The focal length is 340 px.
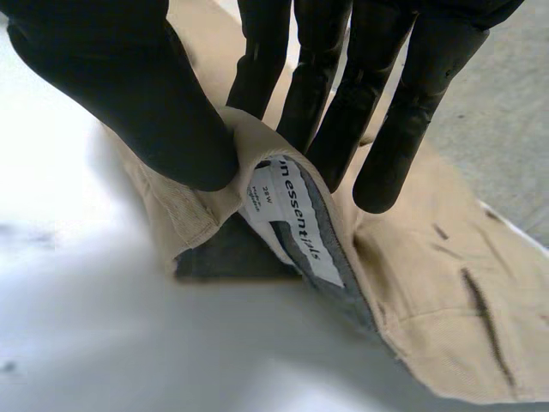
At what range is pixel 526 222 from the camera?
0.558 metres

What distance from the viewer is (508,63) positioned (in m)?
0.579

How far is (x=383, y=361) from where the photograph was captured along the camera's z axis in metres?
0.270

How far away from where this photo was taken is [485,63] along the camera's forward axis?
23.86 inches

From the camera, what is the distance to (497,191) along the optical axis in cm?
59.0

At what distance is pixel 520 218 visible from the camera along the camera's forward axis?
564mm

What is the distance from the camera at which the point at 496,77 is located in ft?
1.943

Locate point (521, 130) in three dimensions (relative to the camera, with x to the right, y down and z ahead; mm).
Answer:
(422, -122, 564)

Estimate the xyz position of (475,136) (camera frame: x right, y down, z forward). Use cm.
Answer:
(37.6, -12.2, 61.7)

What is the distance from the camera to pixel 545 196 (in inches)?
21.27

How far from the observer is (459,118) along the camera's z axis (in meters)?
0.637

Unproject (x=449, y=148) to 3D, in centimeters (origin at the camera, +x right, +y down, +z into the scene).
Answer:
(34.5, -10.6, 65.0)
